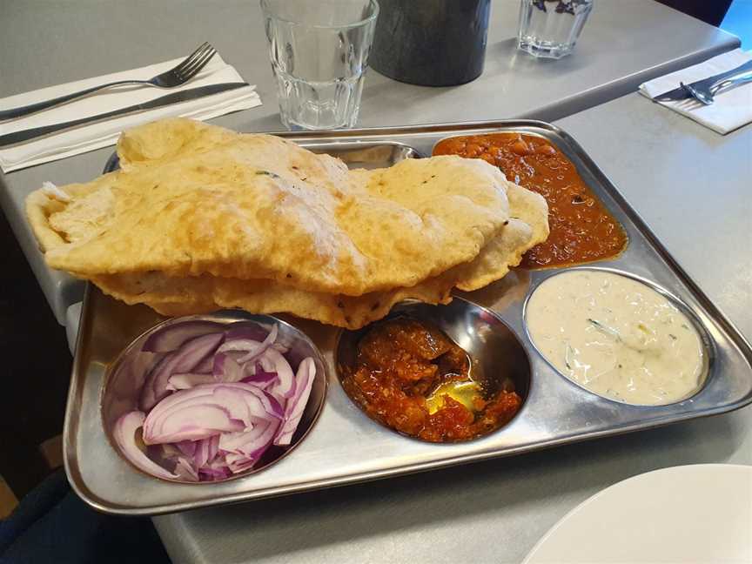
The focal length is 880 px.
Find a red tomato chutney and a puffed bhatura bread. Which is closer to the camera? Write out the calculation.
Red tomato chutney: at (557, 188), depth ≈ 56.9 cm
Puffed bhatura bread: at (281, 227), depth ≈ 41.3 cm
Comparison: 41.3 < 56.9
Closer to the camera: puffed bhatura bread
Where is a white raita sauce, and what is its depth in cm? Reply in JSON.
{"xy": [615, 338], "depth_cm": 47.4}
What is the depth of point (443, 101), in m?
0.67
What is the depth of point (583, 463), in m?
0.42
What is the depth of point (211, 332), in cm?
45.0
